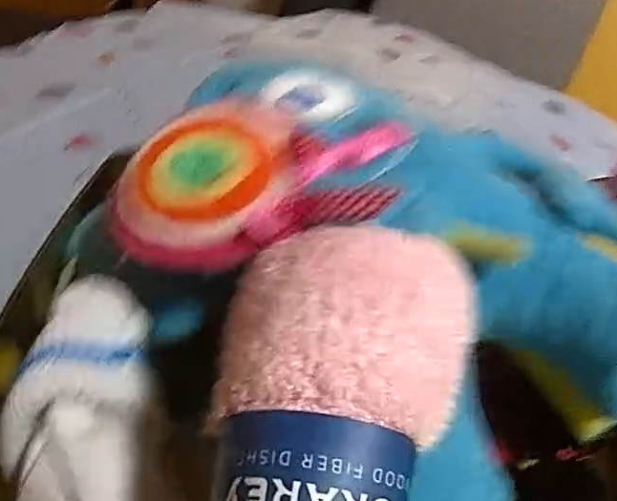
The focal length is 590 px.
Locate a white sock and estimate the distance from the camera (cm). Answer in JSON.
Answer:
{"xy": [87, 382], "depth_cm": 14.5}

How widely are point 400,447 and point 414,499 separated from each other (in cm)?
3.8

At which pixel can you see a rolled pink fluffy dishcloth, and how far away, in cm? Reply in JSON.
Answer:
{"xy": [335, 363], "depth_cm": 10.6}

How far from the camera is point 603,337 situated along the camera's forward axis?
15.7 centimetres

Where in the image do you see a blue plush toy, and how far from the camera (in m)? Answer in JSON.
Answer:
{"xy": [555, 267], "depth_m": 0.165}

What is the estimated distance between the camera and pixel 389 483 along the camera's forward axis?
98mm

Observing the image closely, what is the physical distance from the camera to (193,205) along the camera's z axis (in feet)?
0.497

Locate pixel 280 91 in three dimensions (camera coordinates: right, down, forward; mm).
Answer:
(-9, -55, 194)

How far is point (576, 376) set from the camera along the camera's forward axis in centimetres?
16.6

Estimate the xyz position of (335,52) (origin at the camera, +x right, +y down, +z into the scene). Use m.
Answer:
(0.032, -0.233, 0.657)

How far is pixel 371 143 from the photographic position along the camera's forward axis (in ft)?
0.554

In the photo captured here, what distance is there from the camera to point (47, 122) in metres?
0.403

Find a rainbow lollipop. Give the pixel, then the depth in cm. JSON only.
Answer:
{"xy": [202, 181], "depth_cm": 15.5}

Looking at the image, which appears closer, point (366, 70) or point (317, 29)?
point (366, 70)

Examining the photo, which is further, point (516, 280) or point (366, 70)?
point (366, 70)

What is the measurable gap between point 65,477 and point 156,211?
73mm

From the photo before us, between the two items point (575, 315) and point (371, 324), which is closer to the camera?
point (371, 324)

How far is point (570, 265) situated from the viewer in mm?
165

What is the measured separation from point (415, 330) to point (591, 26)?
1030 millimetres

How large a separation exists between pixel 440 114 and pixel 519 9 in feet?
1.750

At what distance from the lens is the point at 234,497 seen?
0.310 ft
